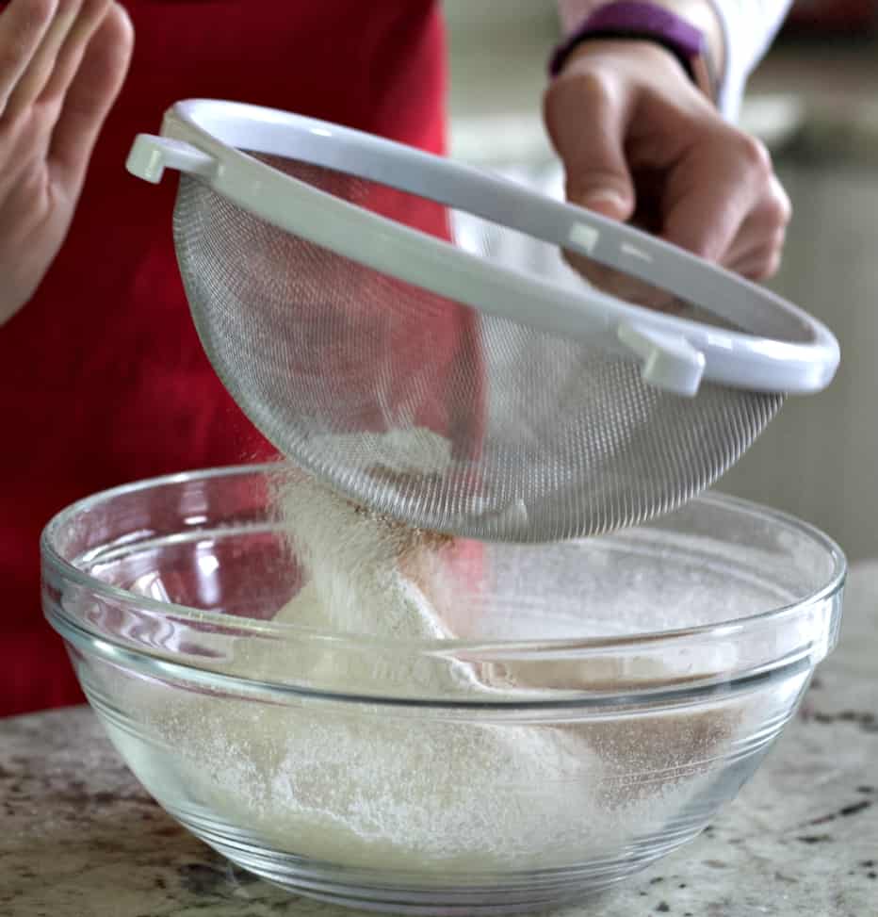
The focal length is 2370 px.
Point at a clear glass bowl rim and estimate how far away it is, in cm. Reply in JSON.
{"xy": [430, 644], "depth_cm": 61.3}
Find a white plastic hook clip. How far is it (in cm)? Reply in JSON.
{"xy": [167, 157], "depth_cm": 66.5}
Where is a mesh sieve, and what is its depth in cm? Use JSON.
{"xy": [437, 379], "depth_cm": 74.7}
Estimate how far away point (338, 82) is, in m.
1.053
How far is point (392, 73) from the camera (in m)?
1.069
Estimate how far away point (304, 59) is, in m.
1.047
